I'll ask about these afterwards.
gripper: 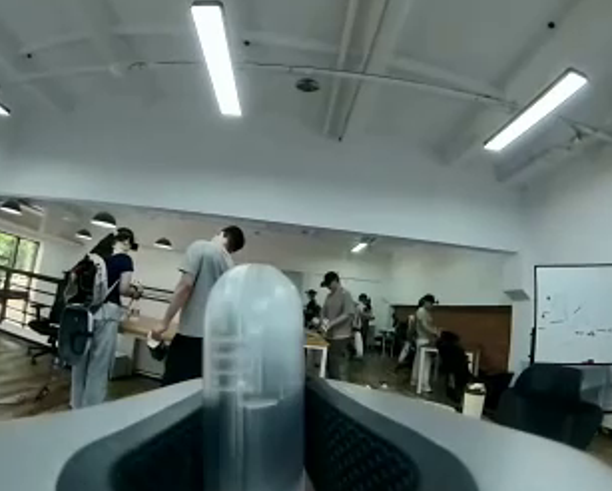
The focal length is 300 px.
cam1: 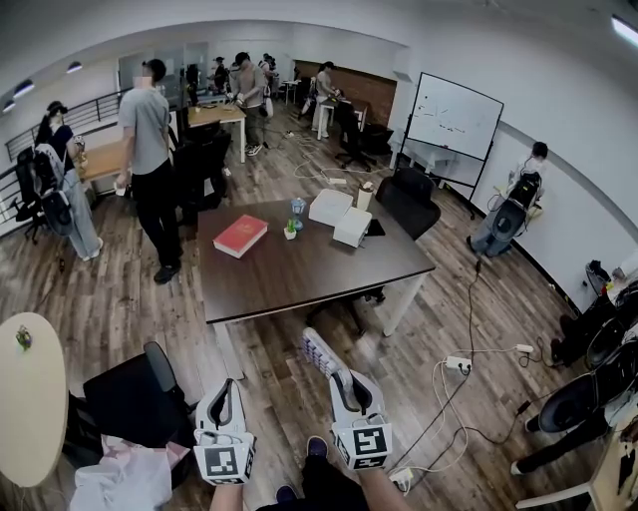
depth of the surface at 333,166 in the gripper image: 371 cm
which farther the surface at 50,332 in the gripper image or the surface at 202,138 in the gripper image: the surface at 202,138 in the gripper image
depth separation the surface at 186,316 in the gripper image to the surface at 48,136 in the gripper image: 177 cm
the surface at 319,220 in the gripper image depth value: 359 cm
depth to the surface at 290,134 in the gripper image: 373 cm
